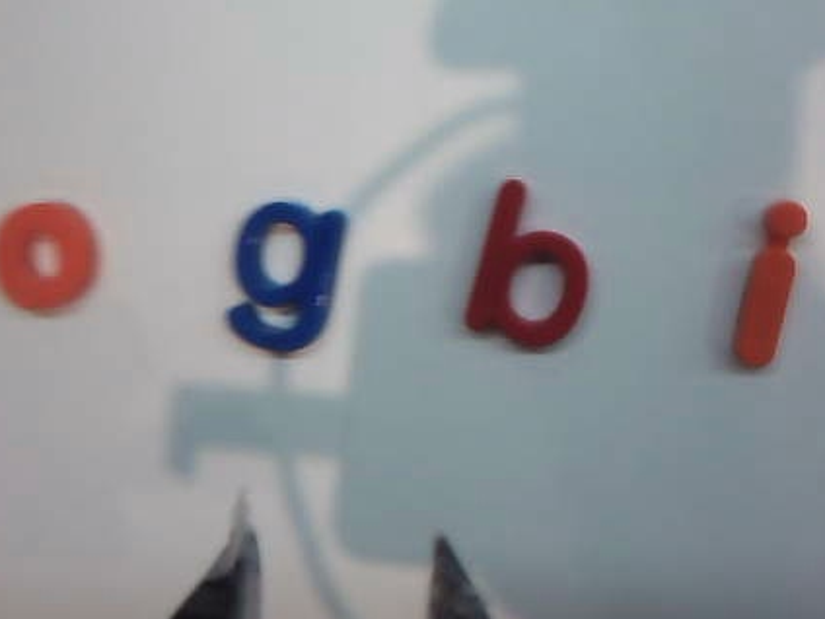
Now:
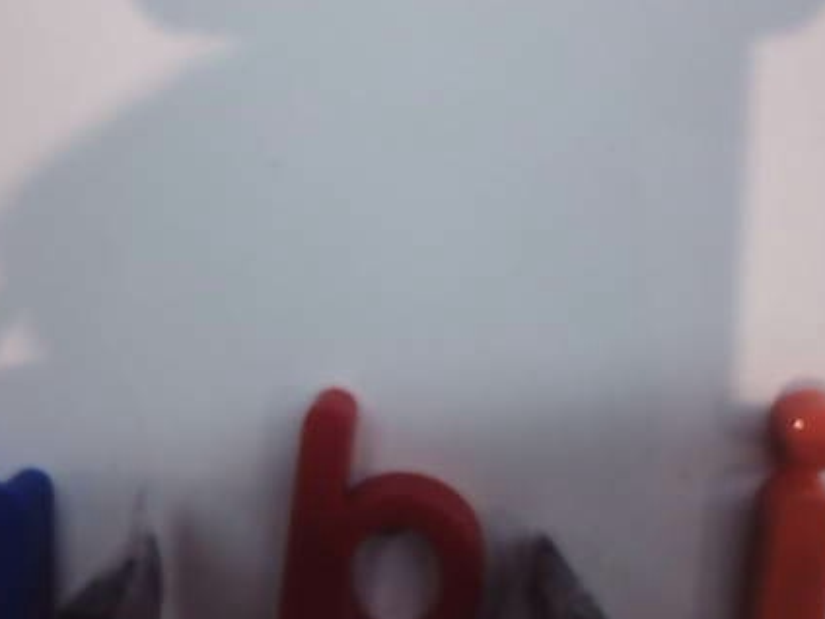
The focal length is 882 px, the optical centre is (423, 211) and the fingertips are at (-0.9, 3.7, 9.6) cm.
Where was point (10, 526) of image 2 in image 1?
[323, 236]
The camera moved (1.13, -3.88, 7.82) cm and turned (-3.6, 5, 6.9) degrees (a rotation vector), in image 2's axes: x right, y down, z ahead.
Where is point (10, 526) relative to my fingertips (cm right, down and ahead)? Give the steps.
In image 1: (323, 236)
Lens distortion: small
With the camera's turn undone = (323, 236) rotated by (3.6, -5, -6.9) degrees = (245, 197)
Shift in y = 197 − 526 = -329 px
Pixels from centre = 197 − 211 = -14 px
Depth = (focal length × move down − pixels from centre × move ahead) ÷ shift = (882 × (-3.88) − (-14) × 7.82) ÷ (-329) = (-3422.16 − (-109.48)) ÷ (-329) = -3312.68 ÷ (-329) = 10.1 cm
Right of the camera = (x − centre x) × depth ÷ focal length = (10 − 423) × 10.1 ÷ 882 = -4.7 cm
Down from the camera = (y − centre y) × depth ÷ focal length = (526 − 211) × 10.1 ÷ 882 = 3.6 cm
Offset = (right, down, depth) − fingertips = (-4.7, 3.6, 10.1) − (-0.9, 3.7, 9.6) = (-3.8, -0.1, 0.5) cm
If I closed now, would that point be between the fingertips? maybe
